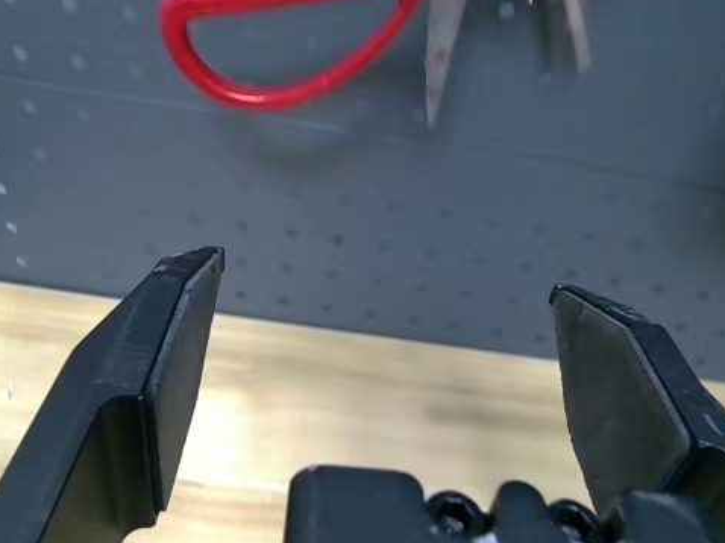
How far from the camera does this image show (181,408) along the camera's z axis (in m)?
0.098

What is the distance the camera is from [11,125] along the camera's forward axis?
0.260 metres

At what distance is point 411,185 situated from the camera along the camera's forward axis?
273 millimetres

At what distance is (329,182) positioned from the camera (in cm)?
27.4

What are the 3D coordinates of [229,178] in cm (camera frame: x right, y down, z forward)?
(-6.1, -4.3, 27.4)

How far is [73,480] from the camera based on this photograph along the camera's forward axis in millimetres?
68

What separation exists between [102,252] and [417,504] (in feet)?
0.923

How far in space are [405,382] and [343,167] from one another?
4.55 inches

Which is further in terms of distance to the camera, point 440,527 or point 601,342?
point 601,342

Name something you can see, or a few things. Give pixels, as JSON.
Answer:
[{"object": "red-handled scissors", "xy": [267, 93]}]

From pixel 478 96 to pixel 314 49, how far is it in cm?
6.9

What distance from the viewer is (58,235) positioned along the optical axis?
0.299 meters

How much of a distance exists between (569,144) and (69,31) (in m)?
0.210

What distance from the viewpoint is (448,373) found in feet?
1.034

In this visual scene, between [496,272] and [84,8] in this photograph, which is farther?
[496,272]

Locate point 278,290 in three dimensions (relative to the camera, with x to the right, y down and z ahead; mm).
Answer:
(-45, 10, 318)

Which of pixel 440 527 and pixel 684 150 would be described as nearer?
pixel 440 527

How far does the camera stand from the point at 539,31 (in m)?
0.226
